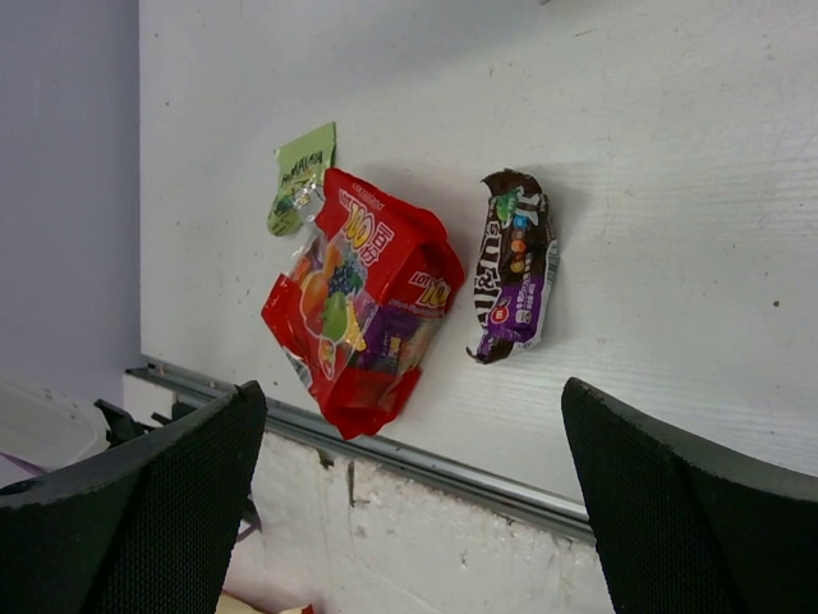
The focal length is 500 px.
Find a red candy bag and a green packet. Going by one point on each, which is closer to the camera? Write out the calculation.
Red candy bag: at (362, 303), depth ≈ 32.9 cm
Green packet: at (304, 156), depth ≈ 46.5 cm
Depths: 32.9 < 46.5
Closer: red candy bag
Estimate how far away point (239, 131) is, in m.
0.551
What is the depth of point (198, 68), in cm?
61.5
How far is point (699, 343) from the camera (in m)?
0.251
